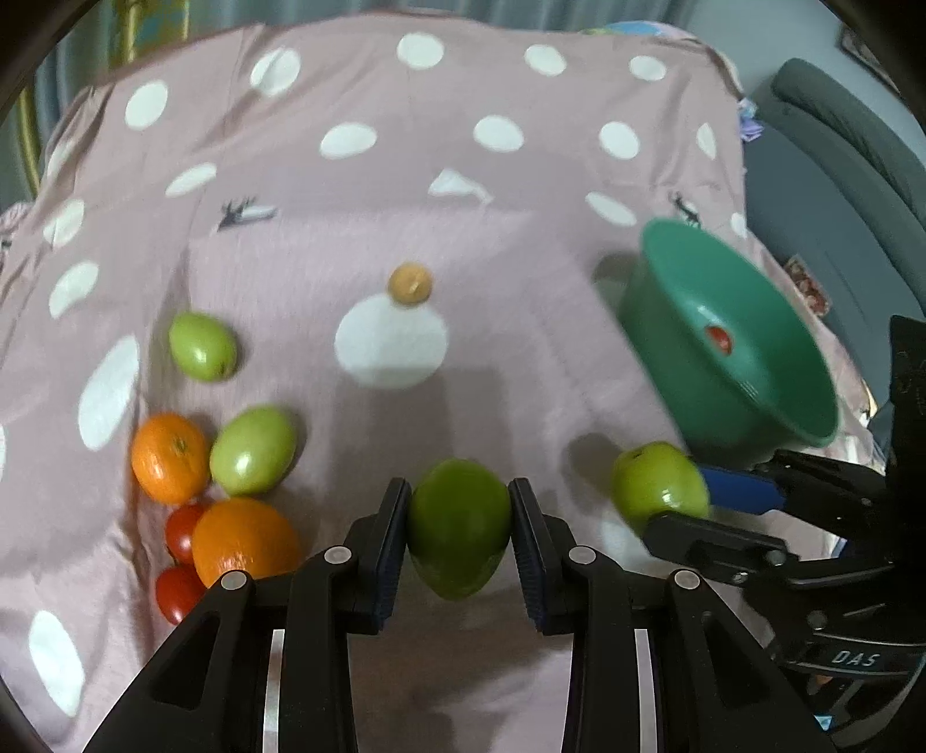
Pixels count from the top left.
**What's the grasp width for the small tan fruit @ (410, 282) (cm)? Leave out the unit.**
2.8

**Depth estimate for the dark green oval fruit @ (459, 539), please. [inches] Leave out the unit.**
3.7

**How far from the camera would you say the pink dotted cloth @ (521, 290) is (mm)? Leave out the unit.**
226

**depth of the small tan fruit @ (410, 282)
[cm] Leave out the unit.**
20.9

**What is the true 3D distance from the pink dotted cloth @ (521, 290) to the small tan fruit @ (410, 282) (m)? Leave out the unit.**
0.073

